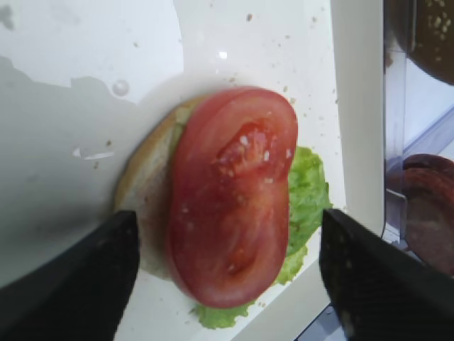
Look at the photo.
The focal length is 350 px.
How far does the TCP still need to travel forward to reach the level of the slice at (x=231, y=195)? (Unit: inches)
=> 0.8 inches
